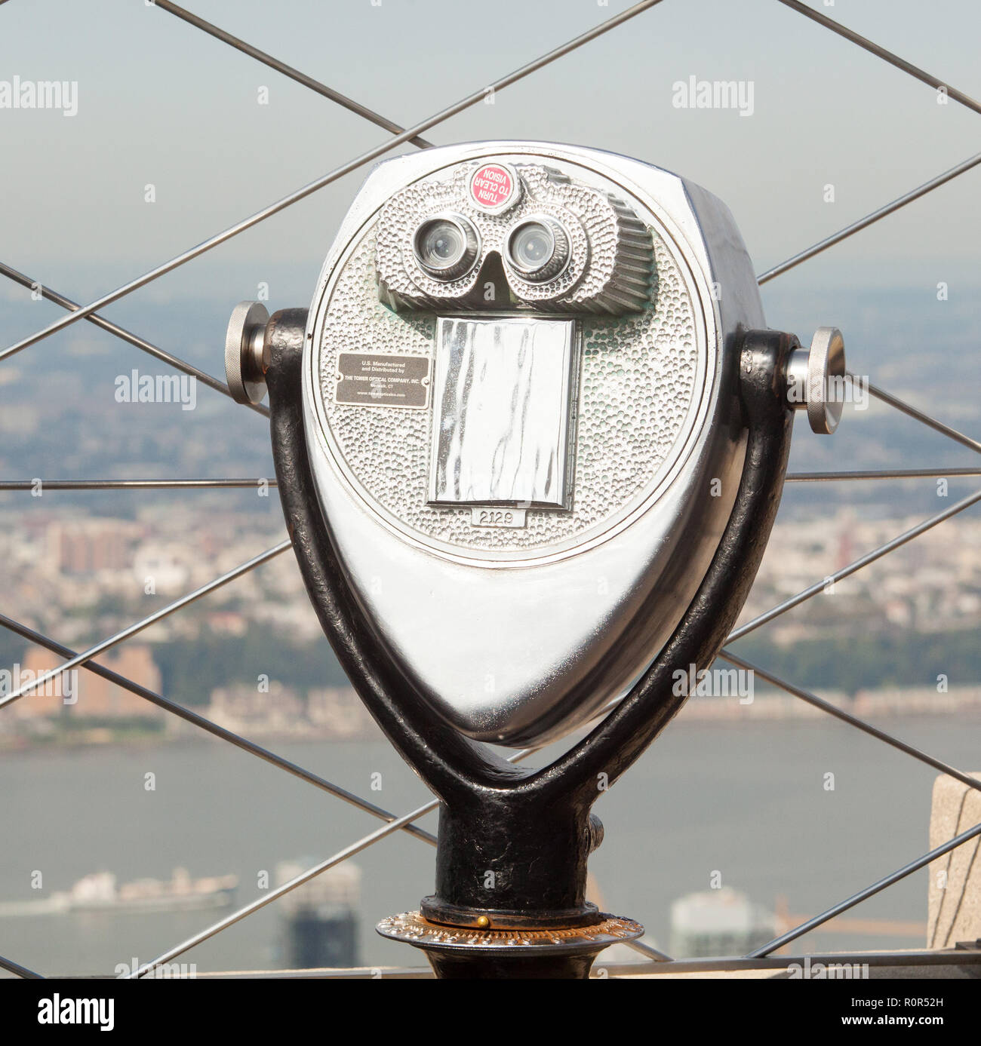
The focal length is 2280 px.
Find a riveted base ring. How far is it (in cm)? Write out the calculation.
Location: (510, 946)
Opposite edges: (376, 929), (640, 935)
Size in the image = sqrt((640 - 376)^2 + (935 - 929)^2) = 264 px
Real size ≈ 18.5 cm
Depth = focal length * real size / size in the image = 2280 * 18.5 / 264 = 159.8 cm
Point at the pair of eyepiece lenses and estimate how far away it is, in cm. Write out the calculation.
Location: (462, 248)
Opposite edges: (413, 246), (570, 250)
Size in the image = sqrt((570 - 413)^2 + (250 - 246)^2) = 157 px
Real size ≈ 11.1 cm
Depth = focal length * real size / size in the image = 2280 * 11.1 / 157 = 161.2 cm
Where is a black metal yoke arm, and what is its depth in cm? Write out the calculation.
Location: (647, 694)
Opposite edges: (321, 624), (756, 569)
Size in the image = sqrt((756 - 321)^2 + (624 - 569)^2) = 438 px
Real size ≈ 31.2 cm
Depth = focal length * real size / size in the image = 2280 * 31.2 / 438 = 162.4 cm
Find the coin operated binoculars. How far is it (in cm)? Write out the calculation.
Location: (527, 494)
Opposite edges: (508, 970), (539, 142)
Size in the image = sqrt((539 - 508)^2 + (970 - 142)^2) = 829 px
Real size ≈ 58.6 cm
Depth = focal length * real size / size in the image = 2280 * 58.6 / 829 = 161.2 cm
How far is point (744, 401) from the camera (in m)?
1.595
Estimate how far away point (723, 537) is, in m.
1.611
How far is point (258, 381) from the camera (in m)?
1.710
